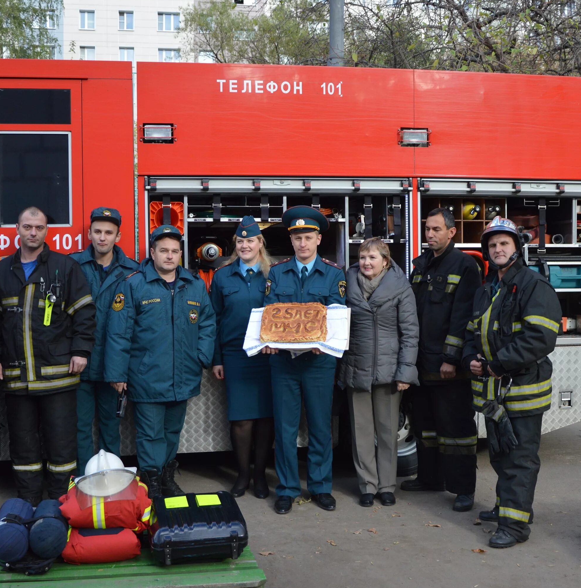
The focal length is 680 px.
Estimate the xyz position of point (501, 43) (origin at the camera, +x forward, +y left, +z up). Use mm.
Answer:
(10778, -3353, 3981)

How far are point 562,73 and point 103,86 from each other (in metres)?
8.68

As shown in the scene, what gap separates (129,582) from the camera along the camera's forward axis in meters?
3.05

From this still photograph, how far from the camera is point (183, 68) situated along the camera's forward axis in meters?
4.96

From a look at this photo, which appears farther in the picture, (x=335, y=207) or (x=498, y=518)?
(x=335, y=207)

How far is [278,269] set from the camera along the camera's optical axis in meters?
4.68

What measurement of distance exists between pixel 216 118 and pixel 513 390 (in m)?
2.85

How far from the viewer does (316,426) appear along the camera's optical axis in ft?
15.1

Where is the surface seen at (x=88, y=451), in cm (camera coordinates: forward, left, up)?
(465, 139, -108)

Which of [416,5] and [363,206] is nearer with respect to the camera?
[363,206]

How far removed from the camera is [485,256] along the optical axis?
14.8 ft

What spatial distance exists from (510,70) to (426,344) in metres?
7.68

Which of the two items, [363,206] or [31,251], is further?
[363,206]

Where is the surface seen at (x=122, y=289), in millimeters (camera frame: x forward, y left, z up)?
(4515, 1122, 31)

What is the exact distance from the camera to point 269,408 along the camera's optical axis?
4.81 meters

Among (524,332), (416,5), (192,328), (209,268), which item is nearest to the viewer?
(524,332)

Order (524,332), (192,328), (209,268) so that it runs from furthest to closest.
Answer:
(209,268) → (192,328) → (524,332)

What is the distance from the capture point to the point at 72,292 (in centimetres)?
439

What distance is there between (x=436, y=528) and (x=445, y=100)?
3.22 m

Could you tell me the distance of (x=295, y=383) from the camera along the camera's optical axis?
4.57m

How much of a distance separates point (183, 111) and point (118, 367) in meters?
1.94

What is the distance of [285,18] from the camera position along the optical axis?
41.4 feet

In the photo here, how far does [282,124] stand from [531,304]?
2324mm
